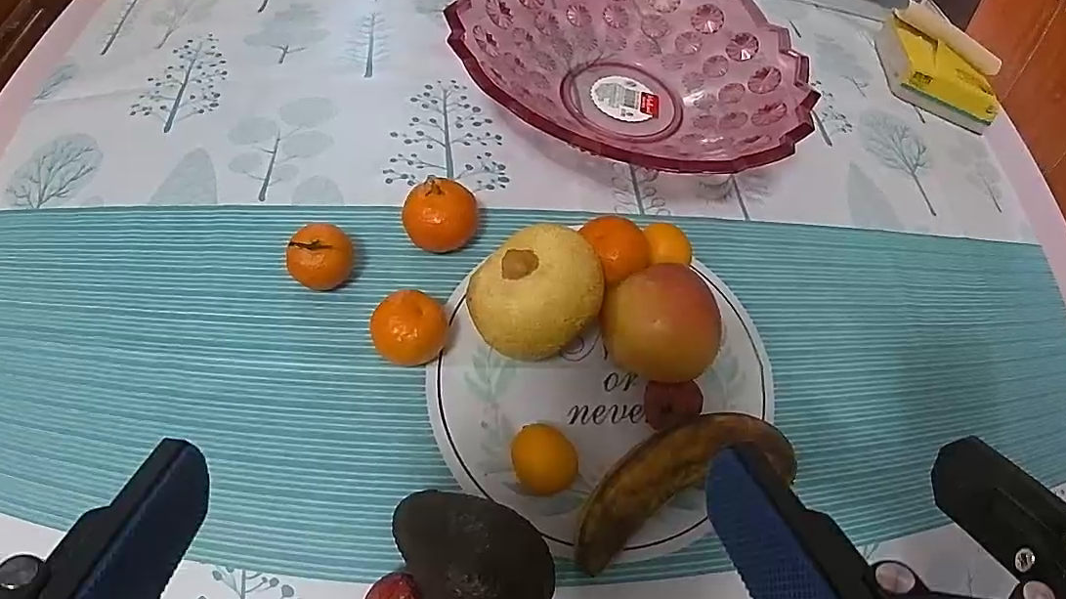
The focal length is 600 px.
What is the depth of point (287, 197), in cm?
39.5
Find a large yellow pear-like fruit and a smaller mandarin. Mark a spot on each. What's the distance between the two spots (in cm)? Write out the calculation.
Large yellow pear-like fruit: at (537, 290), depth ≈ 28.8 cm
Smaller mandarin: at (406, 325), depth ≈ 30.7 cm
Gap across the image ≈ 6.7 cm
Depth gap = 30.7 - 28.8 = 1.9 cm
Distance = √(gap across the image² + depth gap²) = √(6.7² + 1.9²) = 7.0 cm
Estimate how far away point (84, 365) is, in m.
0.326
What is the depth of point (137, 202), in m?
0.395
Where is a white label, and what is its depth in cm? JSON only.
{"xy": [618, 97], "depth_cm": 44.6}
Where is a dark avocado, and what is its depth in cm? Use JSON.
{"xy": [478, 560], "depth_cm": 23.0}
